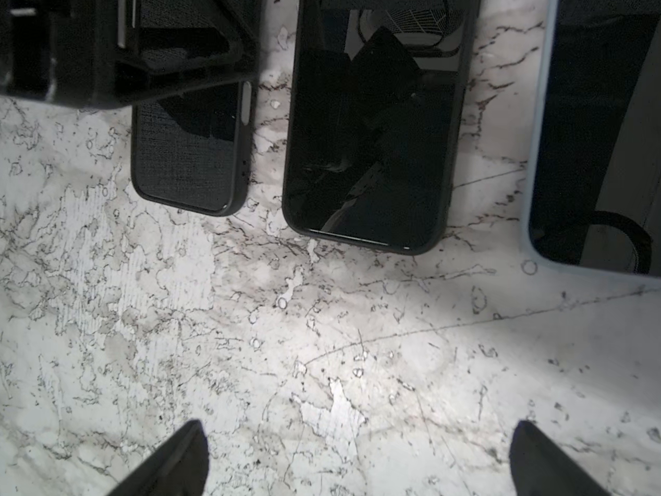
Operator: Work out how far pixel <507, 368> is from the camera's viewpoint. I need it in cm.
Robot: It's 13.1 centimeters away.
Operator: What's the camera's distance to pixel <277, 467> in cm?
Robot: Approximately 18.4 centimeters.
Operator: I'd like to know which is nearer the camera: pixel <97, 38> or pixel <462, 201>.
Robot: Closer: pixel <97, 38>
Operator: i need the depth for pixel <597, 317>
I need it in cm.
Robot: About 11.6 centimeters from the camera.
Operator: what is distance between pixel <462, 201> and pixel <97, 38>
I need it in cm.
Robot: They're about 12.4 centimeters apart.
Operator: Can you estimate how far pixel <431, 191> is from pixel <507, 368> in cm?
Robot: ~7.1 centimeters
Operator: Depth estimate for pixel <431, 191>, please. I need it in cm.
Robot: 12.9 centimeters from the camera.
